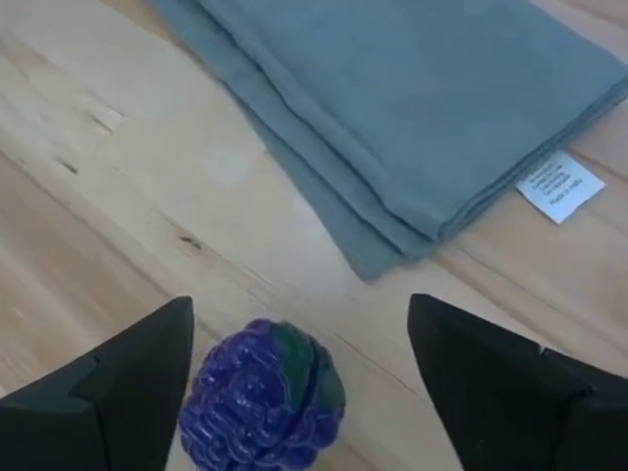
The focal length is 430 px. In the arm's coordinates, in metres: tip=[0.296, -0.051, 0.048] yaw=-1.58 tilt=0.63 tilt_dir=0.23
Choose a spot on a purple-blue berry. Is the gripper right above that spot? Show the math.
Purple-blue berry: pixel (263, 394)
Going straight down, the gripper lands at: (316, 323)
Offset right in the image ≈ -0.014 m
Offset up in the image ≈ -0.022 m
Image right, in the arm's axes = (cos(yaw), sin(yaw)) = (cos(-1.58), sin(-1.58)) = (-0.009, -1.000)
Image up, in the arm's axes = (-sin(yaw), cos(yaw)) = (1.000, -0.009)
Move = offset right × image right + offset up × image up = -0.014 × (-0.009, -1.000) + (-0.022) × (1.000, -0.009) = (-0.022, 0.014) m
Goal = tip + move = (0.296, -0.051) + (-0.022, 0.014) = (0.274, -0.037) m
Length of the move = √((-0.022)² + 0.014²) = 0.026 m
Lined up (within 0.02 m)? 0.026 ≥ 0.02, so no
